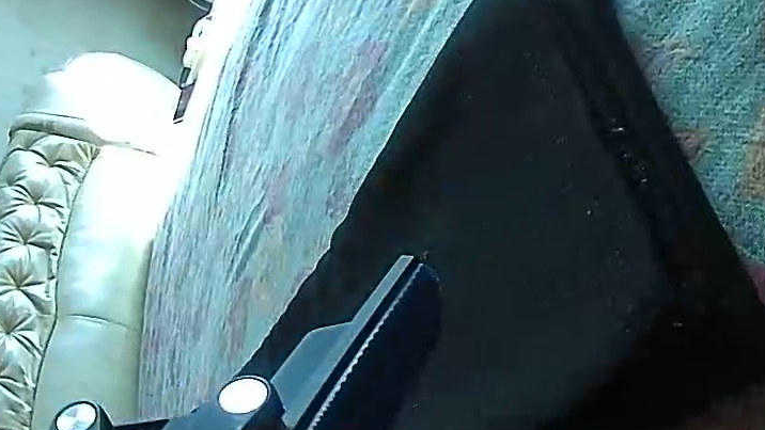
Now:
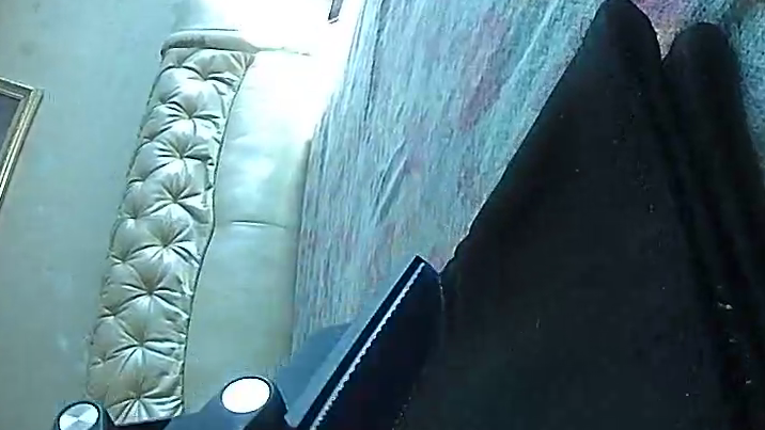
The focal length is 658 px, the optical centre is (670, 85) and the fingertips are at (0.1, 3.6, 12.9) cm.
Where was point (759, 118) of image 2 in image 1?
[633, 21]
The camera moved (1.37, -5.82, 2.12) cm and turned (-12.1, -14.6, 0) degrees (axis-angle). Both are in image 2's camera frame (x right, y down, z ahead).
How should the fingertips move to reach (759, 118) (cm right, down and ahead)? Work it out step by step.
Same point in image 1: (633, 21)
Lens distortion: small
Corrected for the turn = (633, 21) rotated by (12.1, 14.6, 0) degrees = (805, -128)
Parallax in y = -128 - 118 = -246 px
Pixels from centre = -128 - 85 = -213 px
Depth = (focal length · move down - pixels from centre · move ahead) / parallax = (658 · (-5.82) - (-213) · 2.12) / (-246) = (-3829.56 - (-451.56)) / (-246) = -3378 / (-246) = 13.7 cm
Right of the camera = (x - centre x) · depth / focal length = (759 - 670) · 13.7 / 658 = 1.9 cm
Down from the camera = (y - centre y) · depth / focal length = (118 - 85) · 13.7 / 658 = 0.7 cm
Offset = (right, down, depth) - fingertips = (1.9, 0.7, 13.7) - (0.1, 3.6, 12.9) = (1.8, -2.9, 0.8) cm
Between the fingers? no
